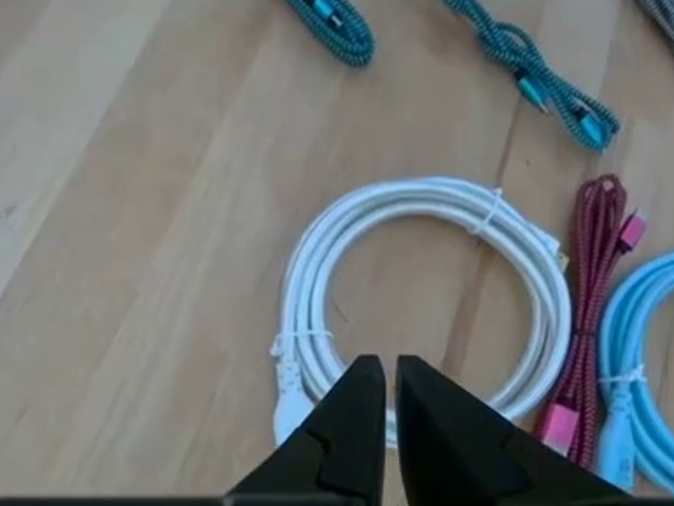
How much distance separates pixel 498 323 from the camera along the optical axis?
0.912ft

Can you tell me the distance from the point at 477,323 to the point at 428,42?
155 mm

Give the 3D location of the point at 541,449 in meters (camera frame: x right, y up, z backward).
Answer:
(0.025, -0.024, -0.069)

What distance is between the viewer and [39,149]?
9.66 inches

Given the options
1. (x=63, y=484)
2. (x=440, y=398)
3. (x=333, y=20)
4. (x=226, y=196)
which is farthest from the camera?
(x=333, y=20)

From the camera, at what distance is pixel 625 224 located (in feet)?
0.975

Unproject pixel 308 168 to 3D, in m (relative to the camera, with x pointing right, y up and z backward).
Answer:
(-0.014, 0.040, -0.275)

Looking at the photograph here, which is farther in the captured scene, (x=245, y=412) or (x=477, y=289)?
(x=477, y=289)

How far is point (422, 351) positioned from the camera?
0.264 meters

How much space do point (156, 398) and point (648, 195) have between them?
28.5cm

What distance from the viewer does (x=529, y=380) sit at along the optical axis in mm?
260

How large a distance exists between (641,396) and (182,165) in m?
0.243

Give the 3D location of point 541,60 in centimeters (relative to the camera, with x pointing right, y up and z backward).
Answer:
(11.2, 10.5, -31.3)

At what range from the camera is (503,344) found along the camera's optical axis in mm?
276

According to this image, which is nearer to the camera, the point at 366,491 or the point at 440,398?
the point at 366,491

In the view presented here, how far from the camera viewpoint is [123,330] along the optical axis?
0.234 meters

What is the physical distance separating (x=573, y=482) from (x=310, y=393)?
18.6 cm

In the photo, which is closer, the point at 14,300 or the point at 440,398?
the point at 440,398

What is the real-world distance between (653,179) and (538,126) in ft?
0.255

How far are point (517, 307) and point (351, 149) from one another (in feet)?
0.375

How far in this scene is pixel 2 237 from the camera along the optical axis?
9.12 inches

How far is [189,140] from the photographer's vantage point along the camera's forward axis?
264mm

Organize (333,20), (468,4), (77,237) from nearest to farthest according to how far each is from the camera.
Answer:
1. (77,237)
2. (333,20)
3. (468,4)
